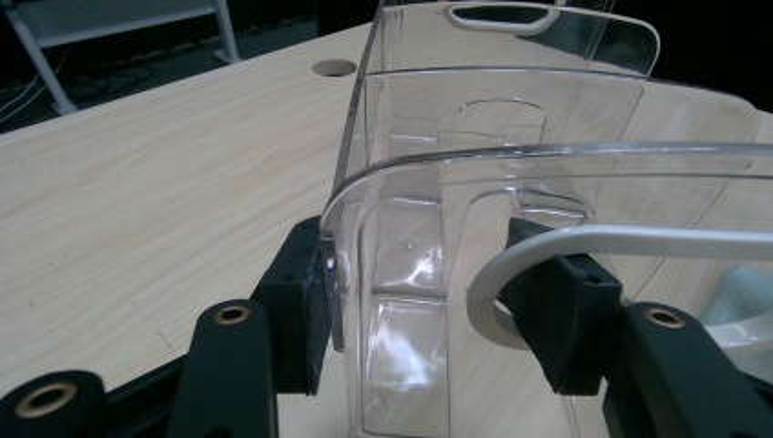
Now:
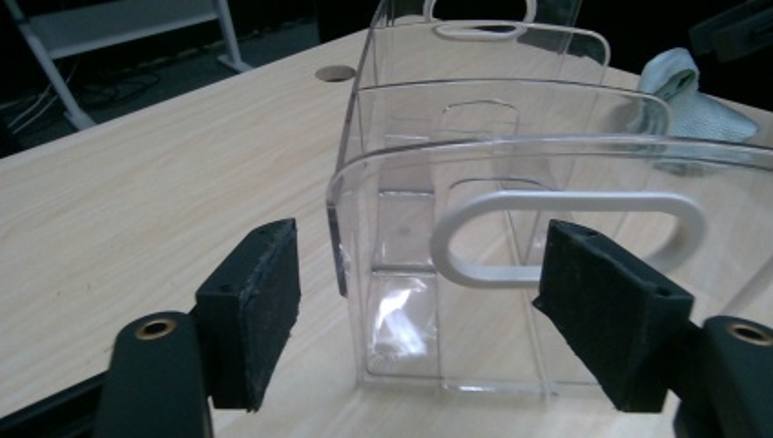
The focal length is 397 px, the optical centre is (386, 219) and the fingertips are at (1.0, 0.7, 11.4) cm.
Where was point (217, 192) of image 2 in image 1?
[196, 195]
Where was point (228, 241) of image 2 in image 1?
[204, 253]
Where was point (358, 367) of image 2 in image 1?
[351, 422]
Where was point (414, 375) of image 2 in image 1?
[417, 434]
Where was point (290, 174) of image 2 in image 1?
[280, 176]
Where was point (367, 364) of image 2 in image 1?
[363, 420]
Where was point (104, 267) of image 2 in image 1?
[55, 280]
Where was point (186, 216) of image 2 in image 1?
[158, 221]
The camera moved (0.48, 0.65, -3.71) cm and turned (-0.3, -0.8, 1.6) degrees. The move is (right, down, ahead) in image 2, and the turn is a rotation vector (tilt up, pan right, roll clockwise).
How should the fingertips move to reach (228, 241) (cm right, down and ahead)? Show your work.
Match in image 1: (204, 253)
Lens distortion: small, but the shift is too small to rely on once the turn is undone
Depth: about 27.7 cm
Right of the camera = (x - centre x) * depth / focal length = (228 - 386) * 27.7 / 397 = -11.0 cm
Down from the camera = (y - centre y) * depth / focal length = (241 - 219) * 27.7 / 397 = 1.5 cm
Offset = (right, down, depth) - fingertips = (-11.0, 1.5, 27.7) - (1.0, 0.7, 11.4) = (-12.0, 0.8, 16.3) cm
Between the fingers? no
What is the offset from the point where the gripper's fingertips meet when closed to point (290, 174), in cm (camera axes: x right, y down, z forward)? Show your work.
Match in image 1: (280, 176)
Lens distortion: small
Corrected for the turn = (280, 176) rotated by (0.3, 0.8, -1.6) degrees = (285, 177)
Parallax in x = 285 - 290 = -5 px, too small to triangulate
Depth: about 33.4 cm
Right of the camera = (x - centre x) * depth / focal length = (290 - 386) * 33.4 / 397 = -8.1 cm
Down from the camera = (y - centre y) * depth / focal length = (174 - 219) * 33.4 / 397 = -3.8 cm
Offset = (right, down, depth) - fingertips = (-8.1, -3.8, 33.4) - (1.0, 0.7, 11.4) = (-9.1, -4.5, 22.0) cm
Between the fingers? no
